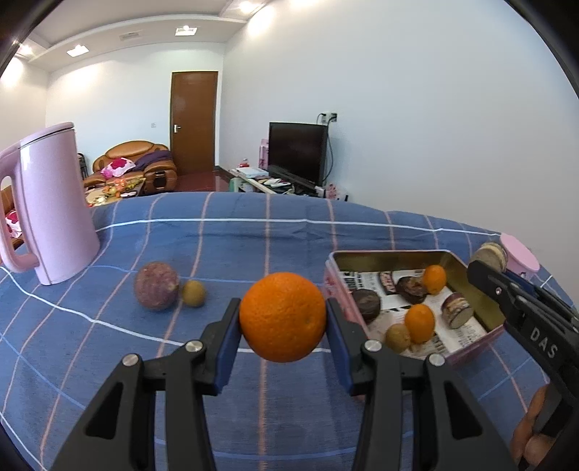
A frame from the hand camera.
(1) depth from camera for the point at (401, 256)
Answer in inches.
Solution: 10.0
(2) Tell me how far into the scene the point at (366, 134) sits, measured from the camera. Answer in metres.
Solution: 1.211
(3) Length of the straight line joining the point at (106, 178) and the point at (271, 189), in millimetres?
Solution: 2522
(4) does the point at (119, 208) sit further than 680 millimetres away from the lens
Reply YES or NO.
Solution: NO.
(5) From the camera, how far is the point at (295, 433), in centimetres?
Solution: 11.1
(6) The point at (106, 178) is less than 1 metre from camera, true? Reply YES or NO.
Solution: NO.
